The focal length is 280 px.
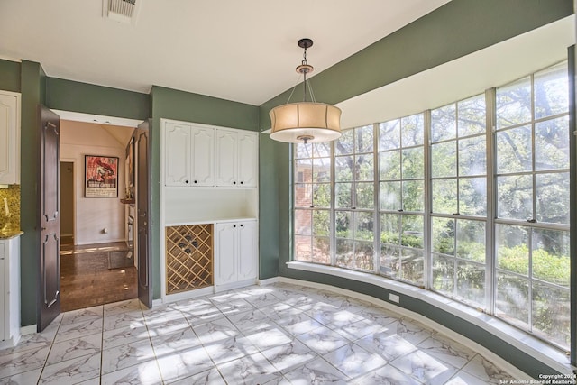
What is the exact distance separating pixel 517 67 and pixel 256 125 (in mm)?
3017

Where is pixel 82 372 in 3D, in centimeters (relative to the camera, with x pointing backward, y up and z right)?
(-205, -134, -153)

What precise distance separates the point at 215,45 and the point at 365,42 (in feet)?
4.37

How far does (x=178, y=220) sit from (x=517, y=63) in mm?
3862

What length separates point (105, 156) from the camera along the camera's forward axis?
274 inches

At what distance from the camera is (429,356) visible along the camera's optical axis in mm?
2191

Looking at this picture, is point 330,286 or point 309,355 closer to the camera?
point 309,355

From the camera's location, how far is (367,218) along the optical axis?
3.41 m

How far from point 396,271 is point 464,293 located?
0.73 m

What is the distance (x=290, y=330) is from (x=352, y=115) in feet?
7.84

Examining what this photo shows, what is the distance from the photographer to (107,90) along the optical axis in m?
3.33

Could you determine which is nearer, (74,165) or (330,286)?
(330,286)

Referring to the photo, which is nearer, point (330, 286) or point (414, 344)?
point (414, 344)

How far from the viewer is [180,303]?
3373 mm

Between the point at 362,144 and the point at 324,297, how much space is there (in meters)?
1.98

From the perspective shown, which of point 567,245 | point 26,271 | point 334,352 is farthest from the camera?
point 26,271

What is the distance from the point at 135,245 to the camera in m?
5.11

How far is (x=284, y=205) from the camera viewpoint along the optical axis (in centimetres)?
412

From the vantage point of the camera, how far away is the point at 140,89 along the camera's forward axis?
11.3 ft

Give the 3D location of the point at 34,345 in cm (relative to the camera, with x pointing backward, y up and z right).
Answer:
(-243, -135, -224)

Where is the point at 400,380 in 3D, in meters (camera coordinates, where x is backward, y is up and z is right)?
(-1.93, -1.31, 0.79)

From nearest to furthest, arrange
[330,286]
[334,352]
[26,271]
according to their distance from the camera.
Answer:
[334,352] → [26,271] → [330,286]

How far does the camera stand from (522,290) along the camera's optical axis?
2.08m
